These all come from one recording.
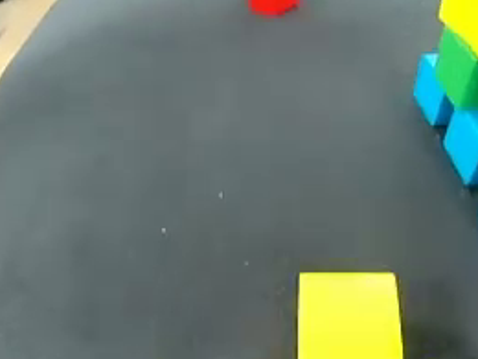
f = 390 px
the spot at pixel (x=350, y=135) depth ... 19.2 centimeters
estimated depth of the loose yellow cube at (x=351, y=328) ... 9.9 centimeters
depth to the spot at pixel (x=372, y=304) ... 10.3 centimeters
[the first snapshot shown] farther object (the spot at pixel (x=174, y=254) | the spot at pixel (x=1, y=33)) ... The spot at pixel (x=1, y=33)
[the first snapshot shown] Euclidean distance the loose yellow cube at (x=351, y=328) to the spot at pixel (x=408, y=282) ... 5.0 centimeters
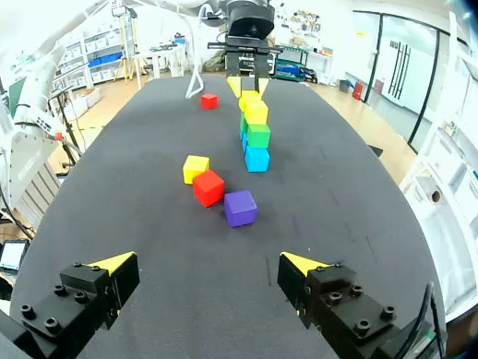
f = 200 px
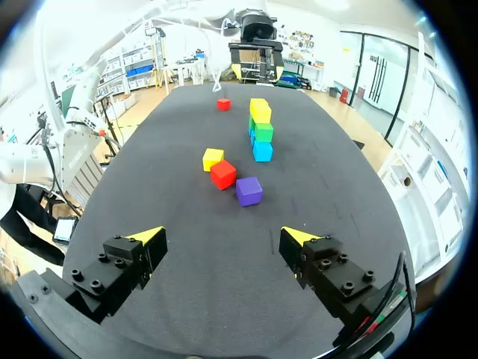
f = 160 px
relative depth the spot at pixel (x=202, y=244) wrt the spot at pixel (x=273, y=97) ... -39.7 centimeters
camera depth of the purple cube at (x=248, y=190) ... 21.6 centimeters
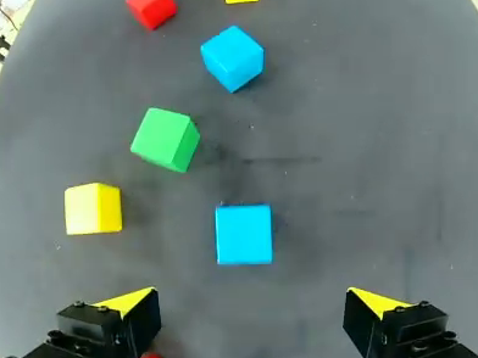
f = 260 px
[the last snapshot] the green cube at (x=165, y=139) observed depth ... 14.6 centimeters
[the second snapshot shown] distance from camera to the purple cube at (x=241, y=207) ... 21.6 centimeters
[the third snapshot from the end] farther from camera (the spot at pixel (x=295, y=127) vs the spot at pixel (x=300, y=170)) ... The spot at pixel (x=295, y=127)
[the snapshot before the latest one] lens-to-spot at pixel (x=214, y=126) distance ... 39.5 centimeters
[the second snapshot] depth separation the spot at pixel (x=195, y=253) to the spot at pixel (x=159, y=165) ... 9.9 centimeters
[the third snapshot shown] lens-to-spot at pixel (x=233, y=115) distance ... 44.4 centimeters
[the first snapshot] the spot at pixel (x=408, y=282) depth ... 13.5 centimeters
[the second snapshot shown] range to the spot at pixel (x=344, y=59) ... 381.6 centimeters
